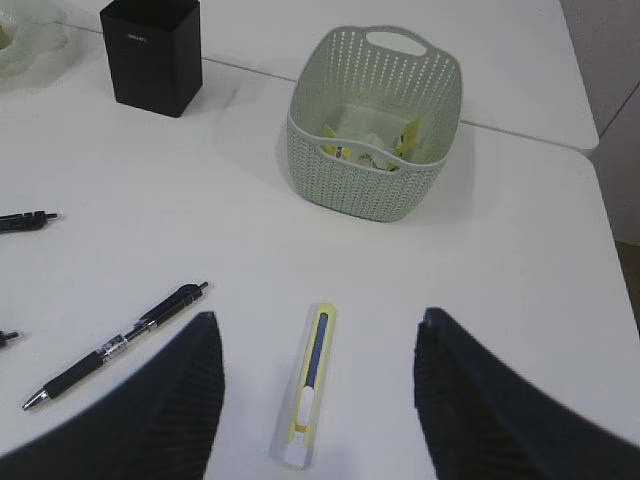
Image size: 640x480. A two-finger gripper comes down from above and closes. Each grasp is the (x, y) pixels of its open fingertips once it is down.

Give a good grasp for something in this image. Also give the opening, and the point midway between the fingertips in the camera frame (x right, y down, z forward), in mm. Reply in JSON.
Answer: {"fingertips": [[114, 328], [138, 357]], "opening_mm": 31, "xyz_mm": [-144, 90, 364]}

